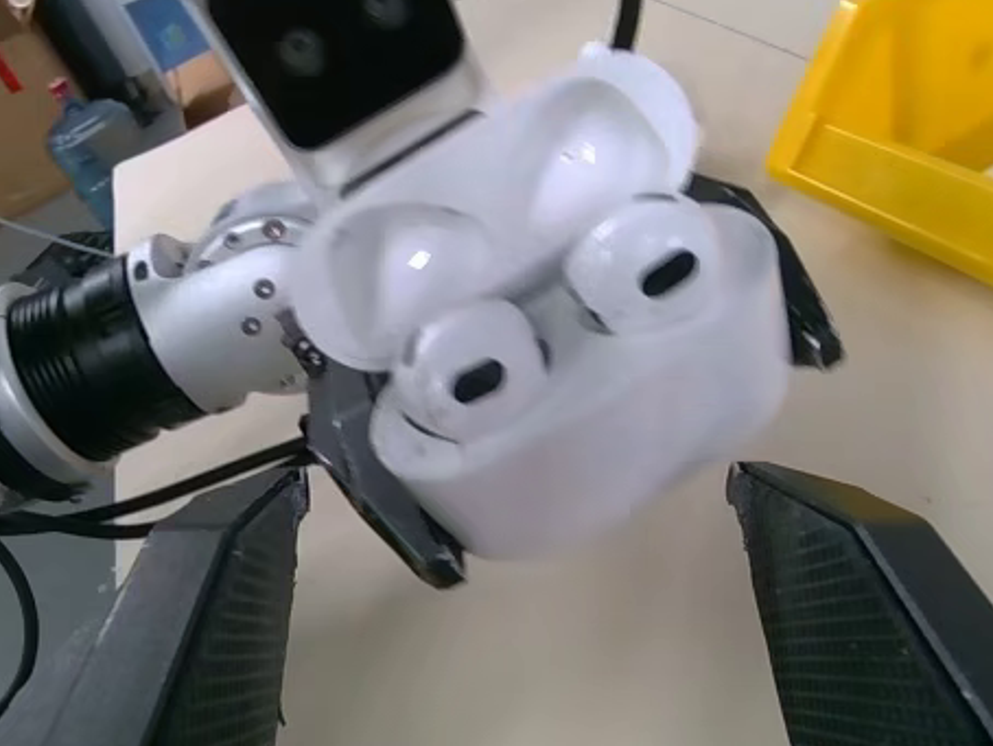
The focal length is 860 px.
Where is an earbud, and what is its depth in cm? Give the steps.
Pixel: (473, 370)
Edge pixels: (404, 416), (532, 331)
Size in the image = sqrt((532 - 404)^2 + (416 - 331)^2) = 154 px
True size ≈ 2.1 cm
Depth = focal length * true size / size in the image = 860 * 2.1 / 154 = 11.7 cm
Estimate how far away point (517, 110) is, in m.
0.115
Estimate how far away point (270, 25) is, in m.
0.147
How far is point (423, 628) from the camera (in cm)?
26.5
